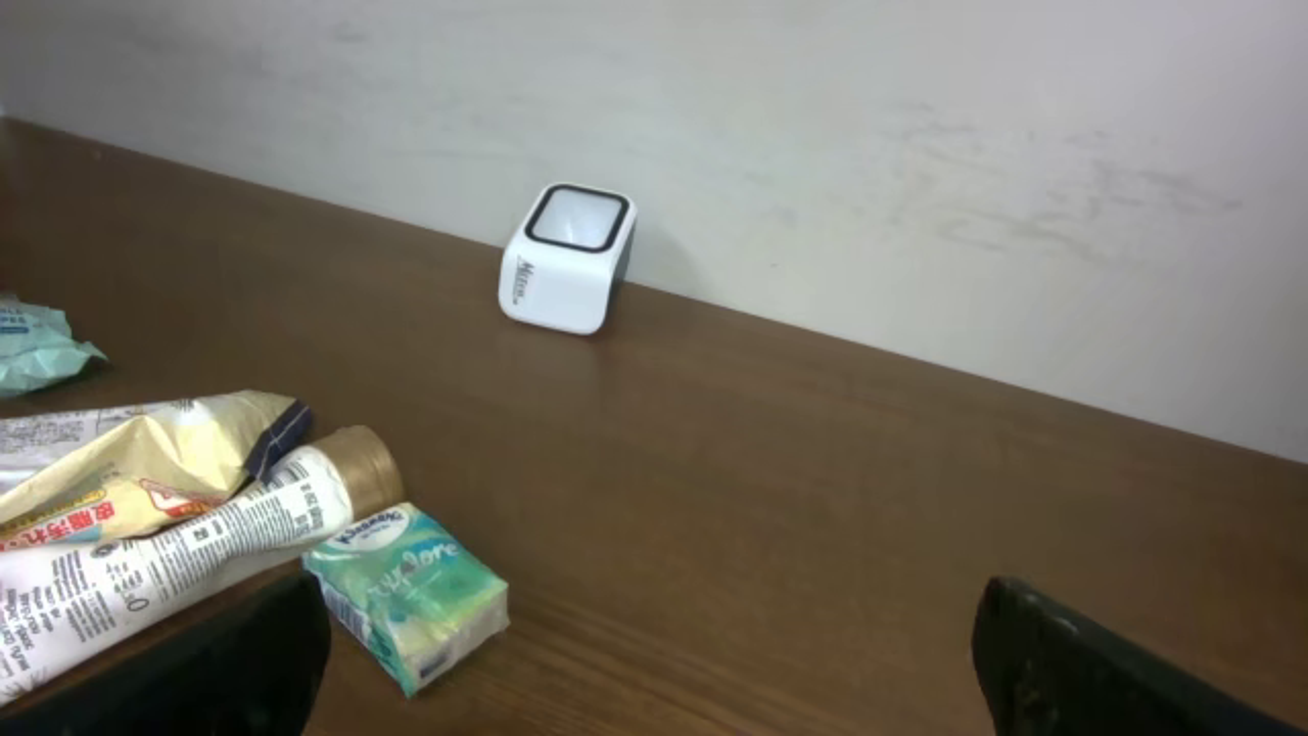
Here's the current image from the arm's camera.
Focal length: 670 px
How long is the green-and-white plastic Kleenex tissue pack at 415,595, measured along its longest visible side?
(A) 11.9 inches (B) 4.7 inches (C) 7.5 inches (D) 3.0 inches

(D) 3.0 inches

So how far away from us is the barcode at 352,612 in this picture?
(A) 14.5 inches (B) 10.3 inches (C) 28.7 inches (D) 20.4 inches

(B) 10.3 inches

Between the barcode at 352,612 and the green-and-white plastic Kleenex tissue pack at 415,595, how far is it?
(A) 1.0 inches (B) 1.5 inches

(A) 1.0 inches

